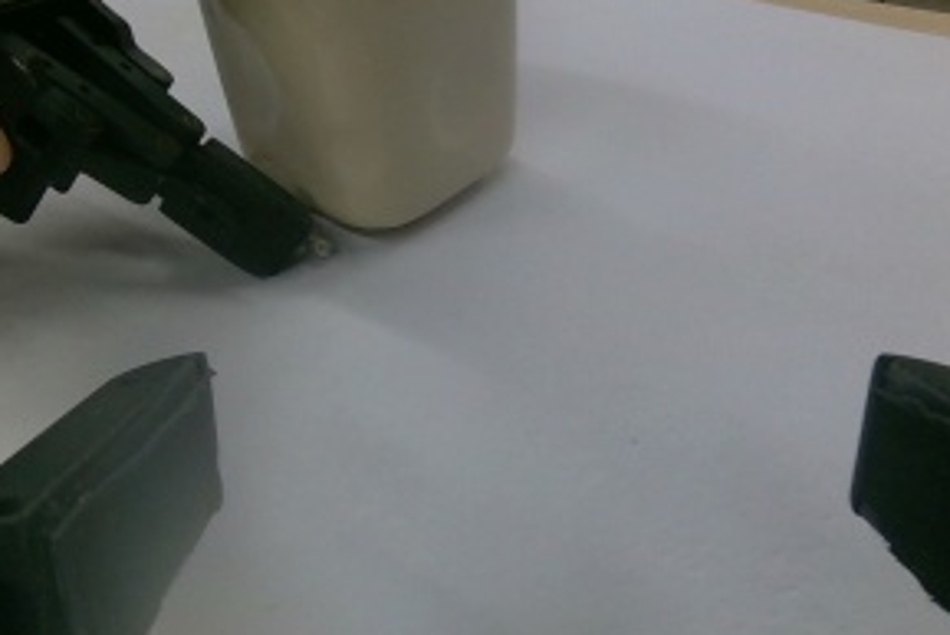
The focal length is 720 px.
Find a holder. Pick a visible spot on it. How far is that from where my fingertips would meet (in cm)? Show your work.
Where the fingertips would meet: pixel (525, 376), depth ≈ 11.2 cm
Holder: pixel (356, 74), depth ≈ 19.4 cm
Forward = object depth - fingertip depth = 19.4 - 11.2 = 8.2 cm
Right of the fingertips ≈ -3.9 cm
Down from the fingertips ≈ -7.7 cm
Total distance = √(forward² + right² + down²) = √(8.2² + (-3.9)² + (-7.7)²) = 11.9 cm
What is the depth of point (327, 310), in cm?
21.2
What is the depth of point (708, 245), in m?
0.23
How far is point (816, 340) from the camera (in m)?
0.19
